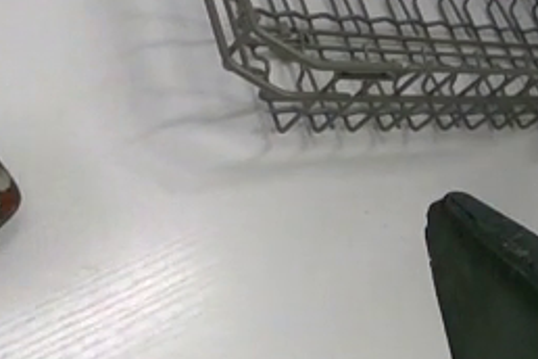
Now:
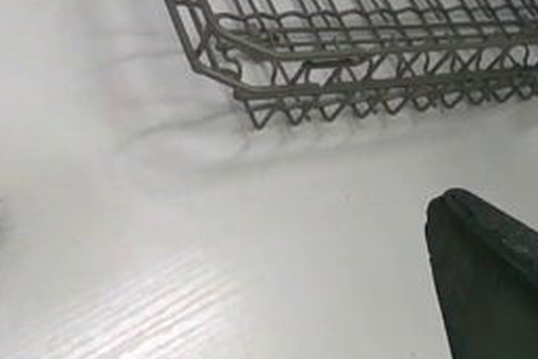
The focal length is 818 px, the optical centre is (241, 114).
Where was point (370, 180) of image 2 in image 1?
[390, 197]
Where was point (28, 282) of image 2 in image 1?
[42, 276]
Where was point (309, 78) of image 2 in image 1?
[337, 87]
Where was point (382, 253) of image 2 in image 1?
[397, 274]
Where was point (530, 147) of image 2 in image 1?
out of view
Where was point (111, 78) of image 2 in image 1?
[140, 68]
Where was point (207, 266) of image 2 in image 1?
[223, 273]
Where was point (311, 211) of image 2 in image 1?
[330, 225]
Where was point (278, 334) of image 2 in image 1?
[289, 350]
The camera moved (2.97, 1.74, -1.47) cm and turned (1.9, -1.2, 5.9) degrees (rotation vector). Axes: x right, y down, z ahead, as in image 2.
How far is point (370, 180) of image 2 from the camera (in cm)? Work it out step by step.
In image 1: (390, 197)
Lens distortion: small
Without the rotation = (390, 197) rotated by (-1.9, 1.2, -5.9) degrees = (418, 208)
Disparity in x = 418 − 370 = 48 px
Pixels from centre = 418 − 241 = 177 px
Depth = (focal length × move right − pixels from centre × move ahead) ÷ disparity = (818 × 2.97 − 177 × (-1.47)) ÷ 48 = (2429.46 − (-260.19)) ÷ 48 = 2689.65 ÷ 48 = 56.0 cm
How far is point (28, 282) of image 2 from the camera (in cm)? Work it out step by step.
In image 1: (42, 276)
Lens distortion: small
Without the rotation = (42, 276) rotated by (-1.9, 1.2, -5.9) degrees = (78, 322)
Disparity in x = 78 − 28 = 50 px
Pixels from centre = 78 − 241 = -163 px
Depth = (focal length × move right − pixels from centre × move ahead) ÷ disparity = (818 × 2.97 − (-163) × (-1.47)) ÷ 50 = (2429.46 − 239.61) ÷ 50 = 2189.85 ÷ 50 = 43.8 cm
